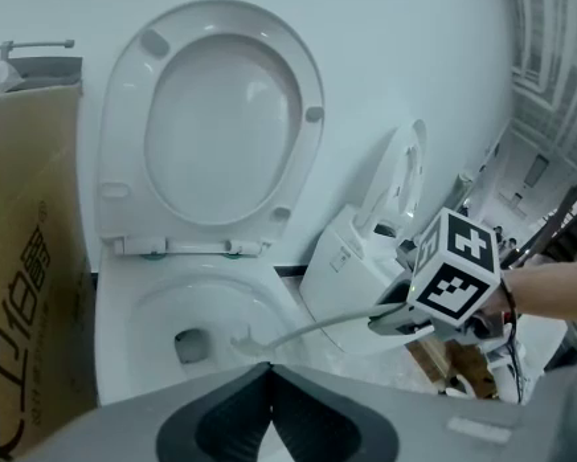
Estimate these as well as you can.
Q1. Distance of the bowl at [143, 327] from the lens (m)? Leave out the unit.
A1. 0.284

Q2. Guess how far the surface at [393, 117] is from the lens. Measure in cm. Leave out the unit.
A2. 81.9

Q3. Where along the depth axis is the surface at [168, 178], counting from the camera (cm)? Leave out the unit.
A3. 28.1

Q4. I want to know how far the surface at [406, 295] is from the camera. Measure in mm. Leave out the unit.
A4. 276

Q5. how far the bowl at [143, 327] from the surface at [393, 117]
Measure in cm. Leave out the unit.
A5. 114.3

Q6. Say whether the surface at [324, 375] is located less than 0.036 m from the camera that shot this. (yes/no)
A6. No.

